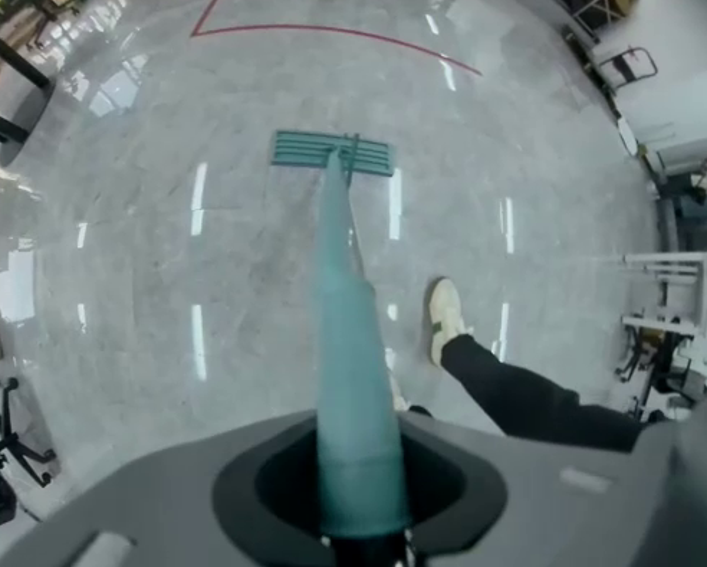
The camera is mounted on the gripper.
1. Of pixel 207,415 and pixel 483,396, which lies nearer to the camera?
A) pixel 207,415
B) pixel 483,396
B) pixel 483,396
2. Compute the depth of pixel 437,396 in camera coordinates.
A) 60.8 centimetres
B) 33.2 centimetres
A) 60.8 centimetres
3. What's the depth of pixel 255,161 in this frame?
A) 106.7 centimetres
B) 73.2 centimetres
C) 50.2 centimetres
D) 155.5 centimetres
C) 50.2 centimetres
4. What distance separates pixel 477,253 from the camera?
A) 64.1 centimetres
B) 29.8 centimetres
A) 64.1 centimetres
